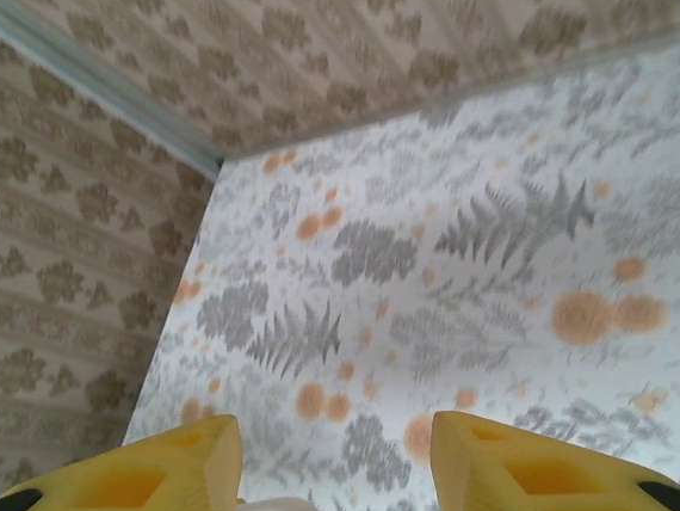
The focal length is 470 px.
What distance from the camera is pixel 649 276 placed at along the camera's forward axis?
14.70 inches

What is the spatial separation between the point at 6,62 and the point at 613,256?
2.711ft

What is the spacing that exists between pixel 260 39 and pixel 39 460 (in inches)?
27.29

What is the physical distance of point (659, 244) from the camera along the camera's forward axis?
0.379 meters

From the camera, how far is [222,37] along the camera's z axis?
629 mm

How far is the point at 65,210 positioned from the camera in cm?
72.7

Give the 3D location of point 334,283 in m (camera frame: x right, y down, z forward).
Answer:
(-0.007, 0.035, 0.576)

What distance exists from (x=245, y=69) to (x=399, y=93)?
0.229 m

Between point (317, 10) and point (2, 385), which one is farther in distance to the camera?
point (2, 385)

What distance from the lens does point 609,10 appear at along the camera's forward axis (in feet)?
1.533

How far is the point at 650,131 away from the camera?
41.9cm

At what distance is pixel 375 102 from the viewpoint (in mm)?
680

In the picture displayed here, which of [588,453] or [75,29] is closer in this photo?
[588,453]

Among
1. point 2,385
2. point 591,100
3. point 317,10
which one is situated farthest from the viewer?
point 2,385

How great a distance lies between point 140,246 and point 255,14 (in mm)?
452

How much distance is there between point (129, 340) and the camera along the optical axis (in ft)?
2.625

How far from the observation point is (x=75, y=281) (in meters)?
0.736

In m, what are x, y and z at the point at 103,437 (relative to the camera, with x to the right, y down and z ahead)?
(-0.394, 0.302, 0.759)

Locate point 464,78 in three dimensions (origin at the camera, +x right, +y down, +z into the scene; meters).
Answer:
(0.159, -0.226, 0.595)

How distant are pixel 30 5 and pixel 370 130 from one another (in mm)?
524

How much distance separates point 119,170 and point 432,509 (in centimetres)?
71.2

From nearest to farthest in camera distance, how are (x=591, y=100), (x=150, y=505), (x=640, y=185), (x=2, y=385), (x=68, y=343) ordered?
1. (x=150, y=505)
2. (x=640, y=185)
3. (x=591, y=100)
4. (x=2, y=385)
5. (x=68, y=343)

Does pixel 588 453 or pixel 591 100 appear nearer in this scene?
pixel 588 453
